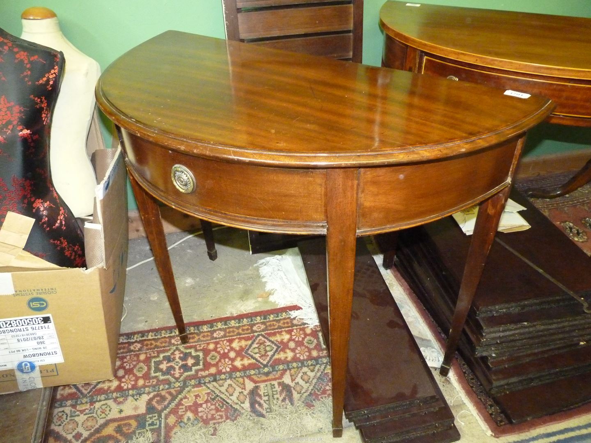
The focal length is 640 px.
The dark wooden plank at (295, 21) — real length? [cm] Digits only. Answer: 35
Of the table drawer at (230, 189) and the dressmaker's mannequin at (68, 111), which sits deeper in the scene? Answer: dressmaker's mannequin
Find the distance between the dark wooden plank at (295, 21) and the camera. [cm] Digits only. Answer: 196
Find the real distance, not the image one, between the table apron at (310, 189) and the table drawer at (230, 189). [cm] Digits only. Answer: 17
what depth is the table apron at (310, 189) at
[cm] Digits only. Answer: 126
